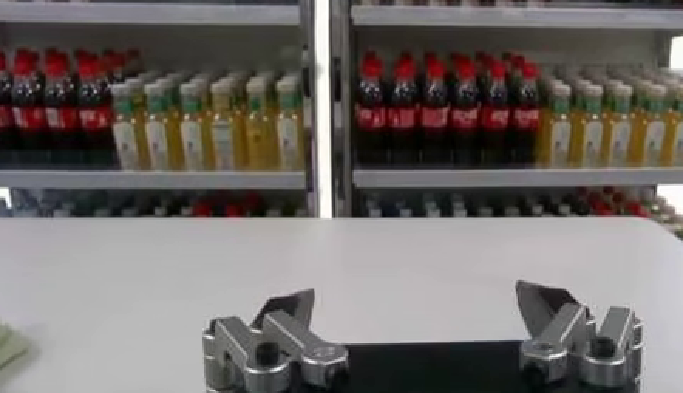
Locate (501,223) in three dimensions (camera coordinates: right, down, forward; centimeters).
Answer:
(21.5, 3.6, 66.8)

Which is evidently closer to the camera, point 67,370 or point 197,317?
point 67,370

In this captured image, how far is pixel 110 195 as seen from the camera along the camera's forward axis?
145.4 centimetres

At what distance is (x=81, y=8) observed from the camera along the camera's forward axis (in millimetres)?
1122

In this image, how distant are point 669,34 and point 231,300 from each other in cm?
141.6

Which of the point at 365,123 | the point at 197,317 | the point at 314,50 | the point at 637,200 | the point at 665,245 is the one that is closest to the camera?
the point at 197,317

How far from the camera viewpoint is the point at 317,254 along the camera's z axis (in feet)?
1.975

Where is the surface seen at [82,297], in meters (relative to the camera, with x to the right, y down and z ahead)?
(-0.247, 0.097, 0.530)

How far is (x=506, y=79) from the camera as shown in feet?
3.685

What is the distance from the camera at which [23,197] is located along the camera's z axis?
4.811ft

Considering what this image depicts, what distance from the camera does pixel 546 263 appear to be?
0.558m

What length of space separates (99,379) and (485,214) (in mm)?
1037

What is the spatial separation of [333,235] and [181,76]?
0.805 m

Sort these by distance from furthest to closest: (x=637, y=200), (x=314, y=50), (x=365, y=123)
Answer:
(x=637, y=200), (x=365, y=123), (x=314, y=50)

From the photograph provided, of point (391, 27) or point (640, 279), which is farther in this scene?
point (391, 27)

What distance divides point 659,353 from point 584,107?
2.719 ft

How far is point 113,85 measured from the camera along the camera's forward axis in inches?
46.52

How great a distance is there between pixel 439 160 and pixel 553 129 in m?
0.269

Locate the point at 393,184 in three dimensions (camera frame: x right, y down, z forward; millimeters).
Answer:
(120, -27, 1153)

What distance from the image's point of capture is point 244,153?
1.201m

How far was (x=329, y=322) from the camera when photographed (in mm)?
470

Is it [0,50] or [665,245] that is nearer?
[665,245]

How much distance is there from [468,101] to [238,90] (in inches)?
20.69
